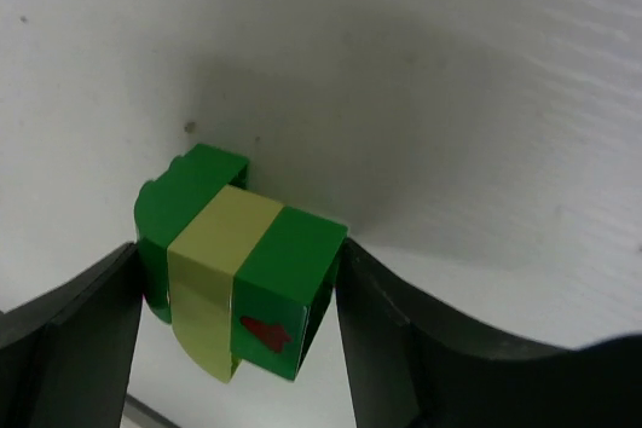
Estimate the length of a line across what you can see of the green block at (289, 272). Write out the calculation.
Real span ≈ 4.3 cm
Endpoints: (250, 361), (314, 216)
Apparent span = √((314 - 250)² + (361 - 216)²) = 158 px
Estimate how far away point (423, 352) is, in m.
0.071
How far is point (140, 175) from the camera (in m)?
0.182
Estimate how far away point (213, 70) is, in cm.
14.4
